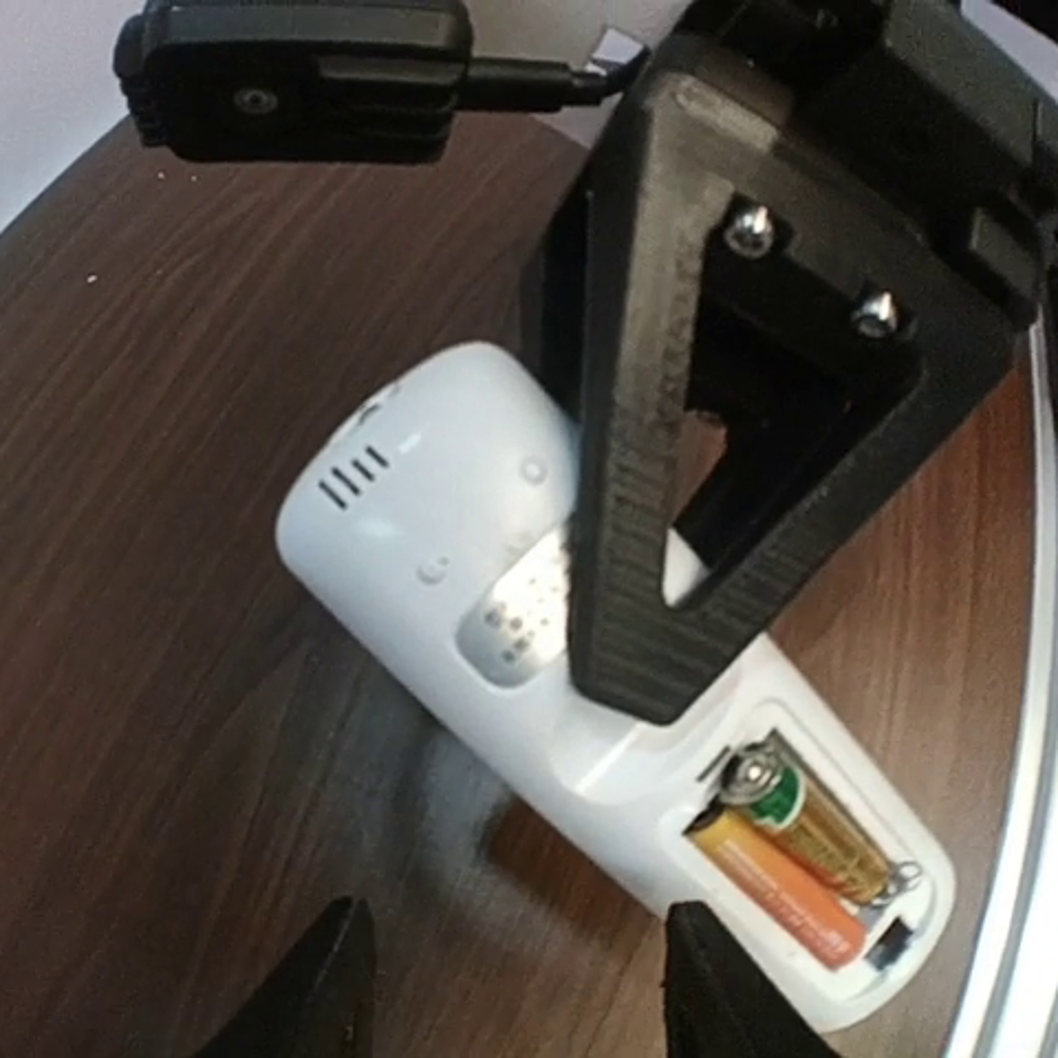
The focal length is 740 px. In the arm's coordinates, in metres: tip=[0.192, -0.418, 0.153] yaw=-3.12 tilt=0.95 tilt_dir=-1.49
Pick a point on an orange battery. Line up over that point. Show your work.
Orange battery: at (743, 854)
Where the gripper would land: (553, 936)
Error right in the image ~ 0.034 m
Error up in the image ~ 0.010 m
Image right, in the arm's axes = (cos(yaw), sin(yaw)) = (cos(-3.12), sin(-3.12)) = (-1.000, -0.022)
Image up, in the arm's axes = (-sin(yaw), cos(yaw)) = (0.022, -1.000)
Move = error right * image right + error up * image up = 0.034 * (-1.000, -0.022) + 0.010 * (0.022, -1.000) = (-0.034, -0.011) m
Target = tip + move = (0.192, -0.418) + (-0.034, -0.011) = (0.158, -0.429) m
Length of the move = sqrt((-0.034)**2 + (-0.011)**2) = 0.036 m
Lined up before moving (within 0.02 m)? 0.036 >= 0.02, so no
